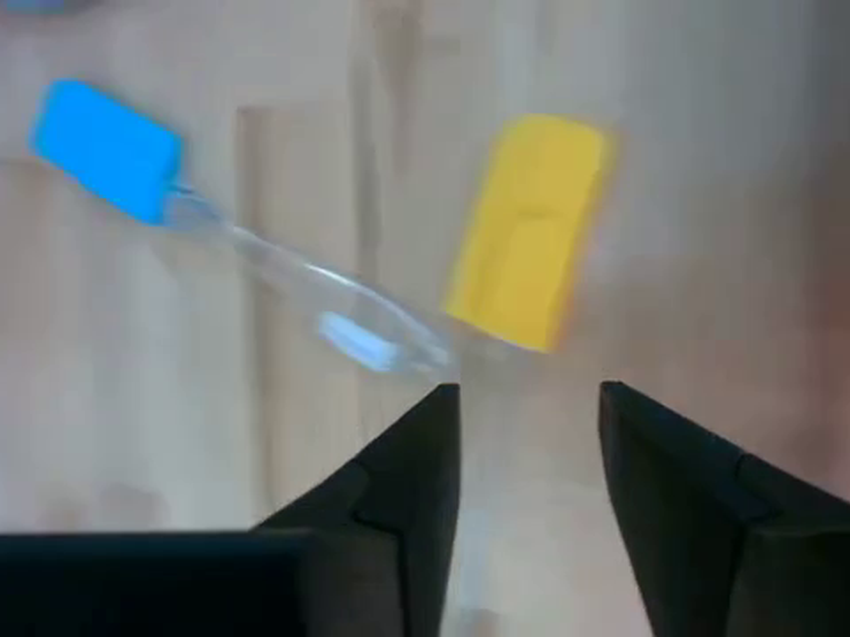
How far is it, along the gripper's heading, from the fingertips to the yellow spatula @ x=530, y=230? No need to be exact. 54 mm
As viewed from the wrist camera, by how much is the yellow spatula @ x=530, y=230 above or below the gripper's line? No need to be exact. 23 mm up
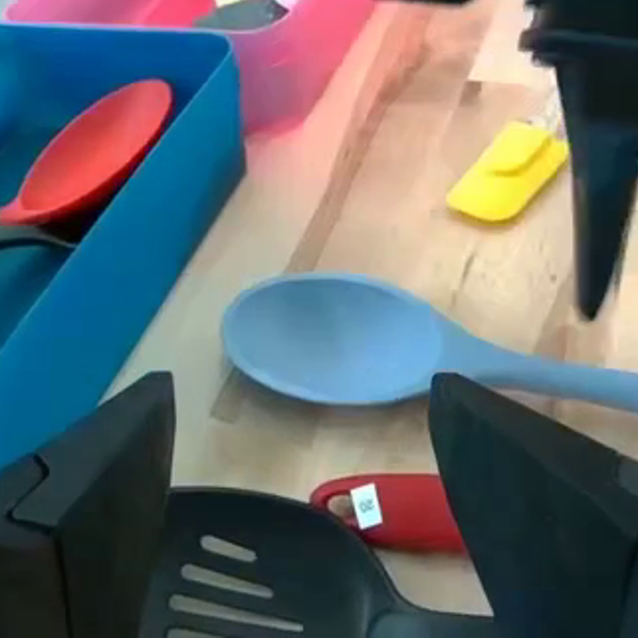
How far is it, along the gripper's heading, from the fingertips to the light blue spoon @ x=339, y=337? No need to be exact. 128 mm
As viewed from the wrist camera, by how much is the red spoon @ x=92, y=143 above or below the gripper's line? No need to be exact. 12 mm up
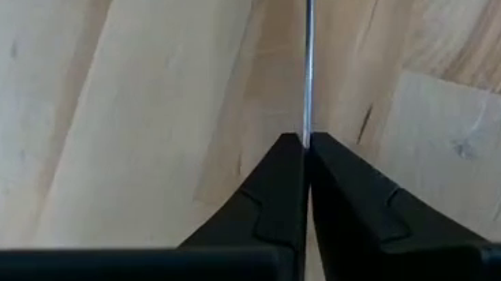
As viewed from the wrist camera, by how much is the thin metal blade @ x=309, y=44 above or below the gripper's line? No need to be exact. 29 mm up
